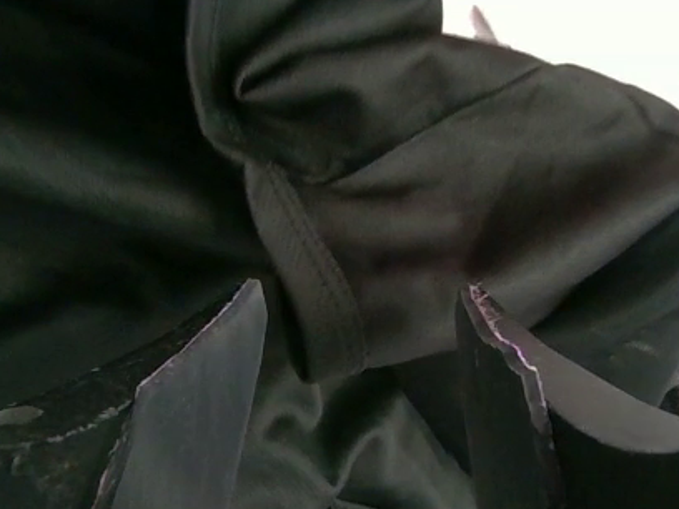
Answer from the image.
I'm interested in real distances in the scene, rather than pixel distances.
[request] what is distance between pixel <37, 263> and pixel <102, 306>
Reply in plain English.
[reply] The distance is about 21 mm.
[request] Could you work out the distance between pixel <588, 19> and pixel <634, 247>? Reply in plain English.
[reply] They're about 185 mm apart.
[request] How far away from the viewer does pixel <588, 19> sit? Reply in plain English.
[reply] The depth is 334 mm.
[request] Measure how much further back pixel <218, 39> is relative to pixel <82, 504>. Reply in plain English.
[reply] 98 mm more distance.
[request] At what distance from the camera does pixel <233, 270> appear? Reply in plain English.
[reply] About 197 mm from the camera.
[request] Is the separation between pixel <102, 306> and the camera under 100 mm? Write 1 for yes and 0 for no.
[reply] 0
